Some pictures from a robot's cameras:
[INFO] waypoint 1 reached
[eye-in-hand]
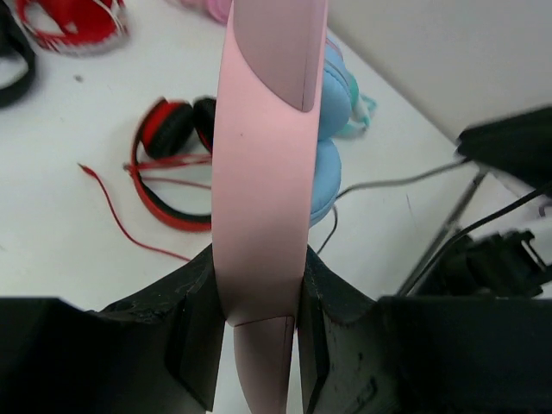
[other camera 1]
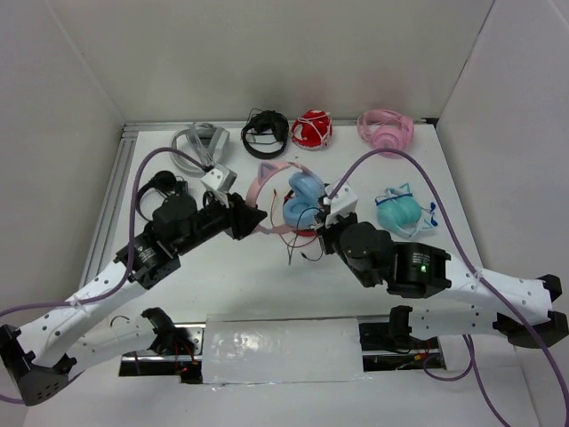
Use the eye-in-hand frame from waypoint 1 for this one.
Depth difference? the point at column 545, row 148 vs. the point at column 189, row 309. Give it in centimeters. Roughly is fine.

Roughly 8 cm.

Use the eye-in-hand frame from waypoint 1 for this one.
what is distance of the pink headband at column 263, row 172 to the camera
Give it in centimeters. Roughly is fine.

9 cm from the camera.

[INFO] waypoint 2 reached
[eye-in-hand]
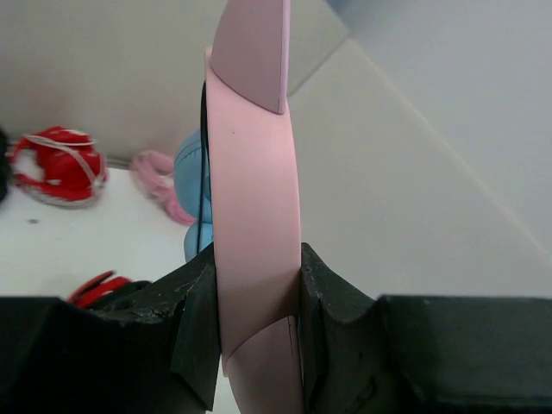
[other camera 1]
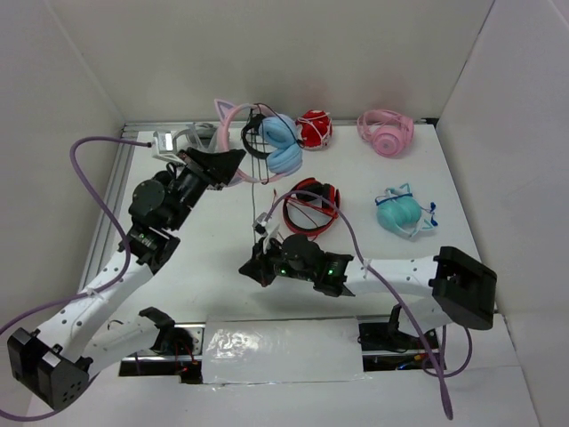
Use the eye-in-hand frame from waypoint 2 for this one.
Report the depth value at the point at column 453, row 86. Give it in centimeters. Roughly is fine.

71 cm from the camera.

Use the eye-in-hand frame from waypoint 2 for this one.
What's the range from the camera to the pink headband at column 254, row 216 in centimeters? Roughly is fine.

About 11 cm.

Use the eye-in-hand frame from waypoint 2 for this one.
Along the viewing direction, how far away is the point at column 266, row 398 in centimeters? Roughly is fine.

Estimated at 11 cm.

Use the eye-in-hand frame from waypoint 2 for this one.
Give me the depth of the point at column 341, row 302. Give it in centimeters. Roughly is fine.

Approximately 8 cm.

